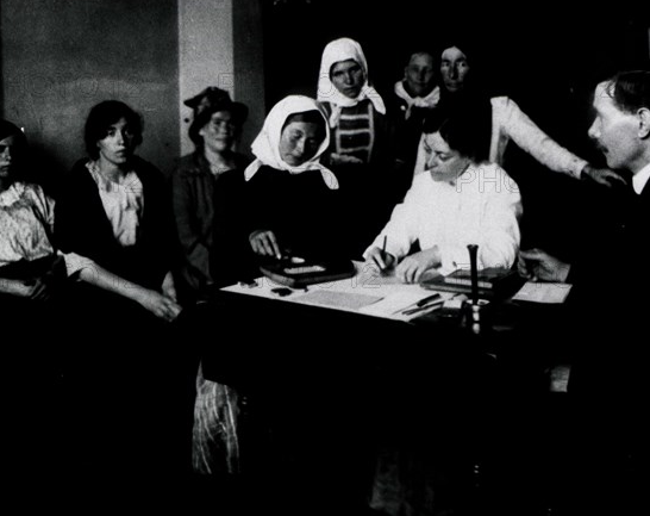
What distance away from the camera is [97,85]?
13.8 ft

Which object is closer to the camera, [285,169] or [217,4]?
[285,169]

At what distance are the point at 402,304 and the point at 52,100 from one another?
114 inches

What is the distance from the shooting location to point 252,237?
117 inches

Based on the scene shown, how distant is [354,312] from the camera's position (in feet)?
6.69

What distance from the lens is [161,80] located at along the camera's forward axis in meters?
4.59

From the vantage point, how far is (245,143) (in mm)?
4787

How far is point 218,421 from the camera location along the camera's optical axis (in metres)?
2.53

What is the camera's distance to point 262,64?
4.70 metres

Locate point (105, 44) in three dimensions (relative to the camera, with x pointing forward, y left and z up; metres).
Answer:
(4.25, 1.41, 1.37)

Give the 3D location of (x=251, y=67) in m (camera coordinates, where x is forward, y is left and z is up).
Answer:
(4.68, 0.52, 1.35)

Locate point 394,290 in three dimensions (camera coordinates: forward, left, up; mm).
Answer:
(2334, -247, -114)

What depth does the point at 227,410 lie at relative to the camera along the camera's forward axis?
2.52 metres

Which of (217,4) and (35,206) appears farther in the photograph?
(217,4)

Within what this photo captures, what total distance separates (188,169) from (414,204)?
4.74 feet

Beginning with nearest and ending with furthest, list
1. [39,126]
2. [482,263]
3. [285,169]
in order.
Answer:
[482,263]
[285,169]
[39,126]

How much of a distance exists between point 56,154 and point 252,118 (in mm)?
1362

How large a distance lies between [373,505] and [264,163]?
1866mm

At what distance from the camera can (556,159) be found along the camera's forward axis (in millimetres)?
3683

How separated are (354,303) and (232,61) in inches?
118

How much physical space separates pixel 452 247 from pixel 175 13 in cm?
304

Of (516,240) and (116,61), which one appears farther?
(116,61)

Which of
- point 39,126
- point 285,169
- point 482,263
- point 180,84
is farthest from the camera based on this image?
point 180,84
